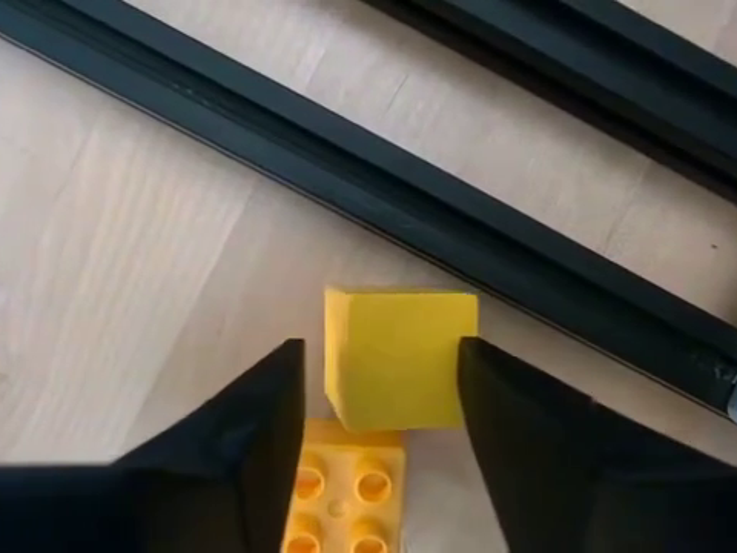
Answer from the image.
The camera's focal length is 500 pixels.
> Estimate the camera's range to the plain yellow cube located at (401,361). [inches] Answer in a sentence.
Relative to the camera, the plain yellow cube located at (401,361) sits at a depth of 4.1 inches.
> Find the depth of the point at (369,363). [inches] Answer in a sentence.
Relative to the camera, the point at (369,363) sits at a depth of 4.1 inches.
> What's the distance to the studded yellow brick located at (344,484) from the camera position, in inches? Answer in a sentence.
In this image, the depth of the studded yellow brick located at (344,484) is roughly 4.8 inches.
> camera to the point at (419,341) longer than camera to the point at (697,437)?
Nope
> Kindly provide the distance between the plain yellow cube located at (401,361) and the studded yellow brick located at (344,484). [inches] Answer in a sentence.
A string stretched from the plain yellow cube located at (401,361) to the studded yellow brick located at (344,484) would measure 1.6 inches.
